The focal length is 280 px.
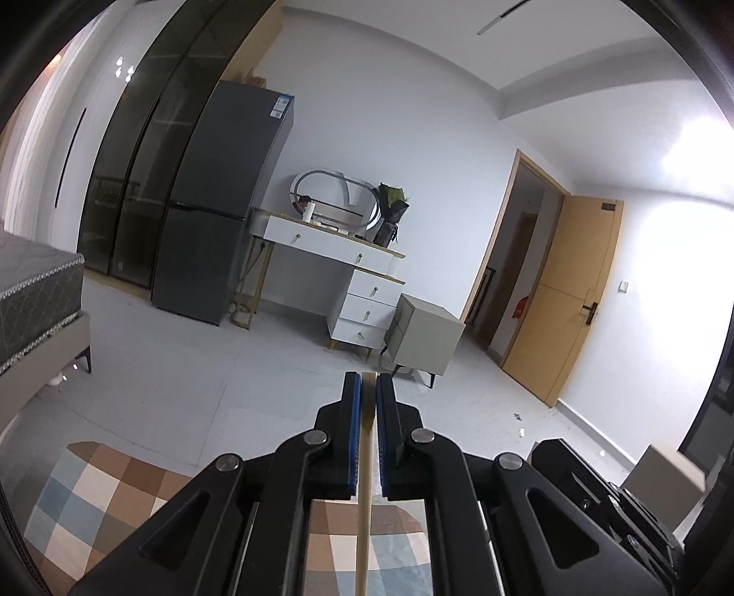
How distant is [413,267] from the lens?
7.145ft

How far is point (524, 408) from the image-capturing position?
193.5 cm

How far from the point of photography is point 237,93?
108.7 cm

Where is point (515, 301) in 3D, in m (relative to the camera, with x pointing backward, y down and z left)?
(-2.982, -0.137, -1.741)

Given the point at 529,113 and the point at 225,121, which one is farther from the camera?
the point at 529,113

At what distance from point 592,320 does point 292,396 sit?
2448 mm

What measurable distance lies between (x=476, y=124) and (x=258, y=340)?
2419mm

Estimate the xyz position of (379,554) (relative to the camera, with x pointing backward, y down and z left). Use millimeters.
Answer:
(-295, 344, -19)

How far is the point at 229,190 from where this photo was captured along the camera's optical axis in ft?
4.195

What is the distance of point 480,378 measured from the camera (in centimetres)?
229.0

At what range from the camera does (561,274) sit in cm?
231.1

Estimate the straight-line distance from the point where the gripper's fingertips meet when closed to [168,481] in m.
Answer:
0.375

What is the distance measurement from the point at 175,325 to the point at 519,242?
413.6cm

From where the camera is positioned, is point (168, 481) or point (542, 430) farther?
point (542, 430)

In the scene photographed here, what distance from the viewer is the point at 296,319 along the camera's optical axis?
2080 millimetres

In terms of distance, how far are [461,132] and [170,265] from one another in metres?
2.353

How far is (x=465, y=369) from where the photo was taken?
7.833 ft

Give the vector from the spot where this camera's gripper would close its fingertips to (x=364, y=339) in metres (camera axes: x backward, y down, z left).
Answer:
(-1.700, 0.139, 0.013)

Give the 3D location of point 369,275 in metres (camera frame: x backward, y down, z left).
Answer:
(-1.691, -0.224, -0.018)

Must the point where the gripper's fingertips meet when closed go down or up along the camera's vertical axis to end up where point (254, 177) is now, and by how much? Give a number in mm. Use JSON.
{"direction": "up", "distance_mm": 755}

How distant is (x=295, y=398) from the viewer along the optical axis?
1.200m

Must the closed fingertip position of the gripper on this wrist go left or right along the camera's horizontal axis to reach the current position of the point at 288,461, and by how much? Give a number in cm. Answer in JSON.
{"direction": "left", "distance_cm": 2.3}

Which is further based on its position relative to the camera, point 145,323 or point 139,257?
point 139,257

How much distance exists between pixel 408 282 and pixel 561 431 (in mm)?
1748

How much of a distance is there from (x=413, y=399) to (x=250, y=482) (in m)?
1.589

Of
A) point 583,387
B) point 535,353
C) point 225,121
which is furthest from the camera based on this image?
point 535,353

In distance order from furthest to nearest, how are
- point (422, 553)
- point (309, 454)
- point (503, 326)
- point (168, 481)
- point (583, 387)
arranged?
point (503, 326) > point (583, 387) > point (422, 553) > point (168, 481) > point (309, 454)
